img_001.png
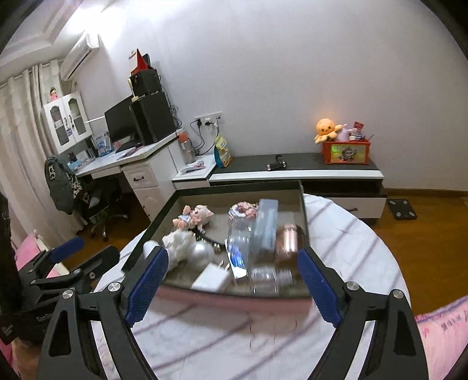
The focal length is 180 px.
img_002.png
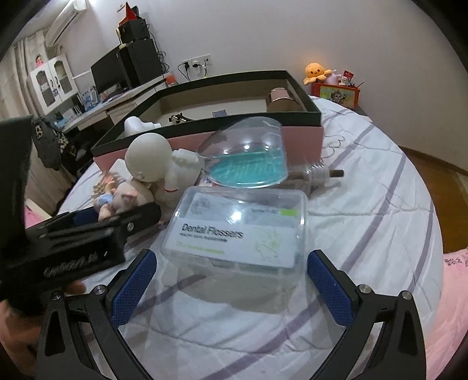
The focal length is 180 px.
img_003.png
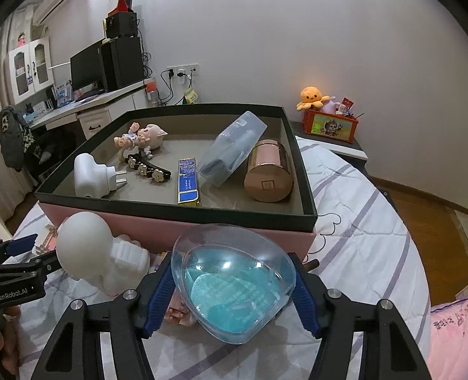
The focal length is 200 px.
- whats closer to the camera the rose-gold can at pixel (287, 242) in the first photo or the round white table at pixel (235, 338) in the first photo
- The round white table
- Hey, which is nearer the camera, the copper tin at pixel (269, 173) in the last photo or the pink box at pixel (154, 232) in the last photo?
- The pink box
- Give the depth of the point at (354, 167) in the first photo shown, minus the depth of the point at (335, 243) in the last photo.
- 0.842 metres
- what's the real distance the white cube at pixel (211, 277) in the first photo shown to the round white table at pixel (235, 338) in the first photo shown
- 0.094 metres
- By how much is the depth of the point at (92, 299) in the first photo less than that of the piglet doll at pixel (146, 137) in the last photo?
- 0.204 metres
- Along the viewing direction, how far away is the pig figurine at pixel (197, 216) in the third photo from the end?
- 0.346 metres
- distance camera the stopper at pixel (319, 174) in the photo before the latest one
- 0.134 metres
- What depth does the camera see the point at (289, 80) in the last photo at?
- 1.102 metres
